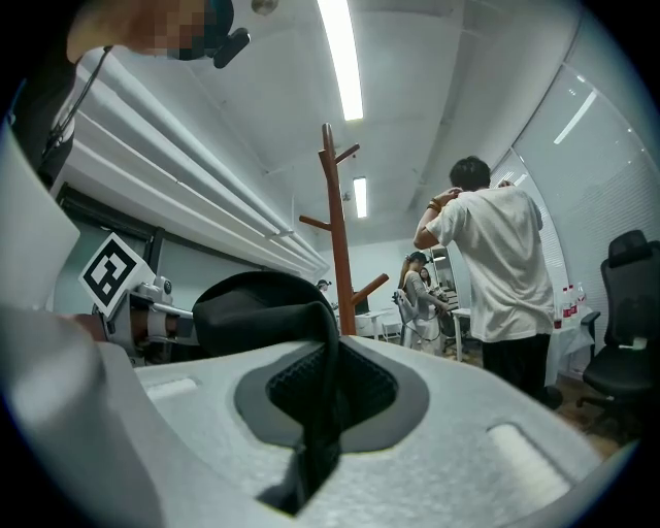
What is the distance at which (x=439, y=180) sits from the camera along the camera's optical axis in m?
2.734

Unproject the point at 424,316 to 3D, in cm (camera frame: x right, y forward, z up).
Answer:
(102.8, 153.7, -61.5)

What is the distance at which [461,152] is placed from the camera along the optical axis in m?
1.824

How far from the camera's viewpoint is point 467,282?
2.404 metres

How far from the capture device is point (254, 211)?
1.565 metres

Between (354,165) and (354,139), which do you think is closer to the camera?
(354,139)

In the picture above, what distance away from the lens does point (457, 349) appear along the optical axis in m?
1.751

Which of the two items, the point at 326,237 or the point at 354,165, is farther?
the point at 326,237

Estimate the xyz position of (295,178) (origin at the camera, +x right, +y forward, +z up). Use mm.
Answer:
(-708, 2758, 1586)

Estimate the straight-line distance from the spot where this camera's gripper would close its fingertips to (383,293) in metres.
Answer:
4.306

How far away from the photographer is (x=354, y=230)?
186.20 inches

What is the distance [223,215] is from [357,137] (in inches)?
89.72

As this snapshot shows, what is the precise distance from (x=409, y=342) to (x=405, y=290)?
0.612m

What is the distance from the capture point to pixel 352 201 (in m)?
3.813

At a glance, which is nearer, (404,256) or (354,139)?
(354,139)

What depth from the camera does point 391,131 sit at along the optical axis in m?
2.003

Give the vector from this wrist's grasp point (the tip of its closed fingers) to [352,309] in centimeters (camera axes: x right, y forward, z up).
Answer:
(4.8, 20.7, -4.9)

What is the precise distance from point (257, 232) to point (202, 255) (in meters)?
0.740

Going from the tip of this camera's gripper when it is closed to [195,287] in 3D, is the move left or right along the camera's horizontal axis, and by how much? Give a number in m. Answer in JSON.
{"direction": "left", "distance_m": 1.541}

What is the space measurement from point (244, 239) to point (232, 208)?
60.3 centimetres

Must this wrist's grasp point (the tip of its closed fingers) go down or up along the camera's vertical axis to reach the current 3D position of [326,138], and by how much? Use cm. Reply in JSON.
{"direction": "up", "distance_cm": 45.7}

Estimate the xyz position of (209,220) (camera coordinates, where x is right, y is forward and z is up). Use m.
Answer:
(-1.271, 1.347, 0.426)

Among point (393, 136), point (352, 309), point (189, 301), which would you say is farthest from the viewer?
point (393, 136)

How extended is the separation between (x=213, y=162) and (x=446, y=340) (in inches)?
163.95

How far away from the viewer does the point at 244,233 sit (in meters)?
1.811

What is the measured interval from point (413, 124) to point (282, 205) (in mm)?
2787

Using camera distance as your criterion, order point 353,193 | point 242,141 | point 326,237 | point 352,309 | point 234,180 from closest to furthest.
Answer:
point 352,309 < point 234,180 < point 242,141 < point 353,193 < point 326,237
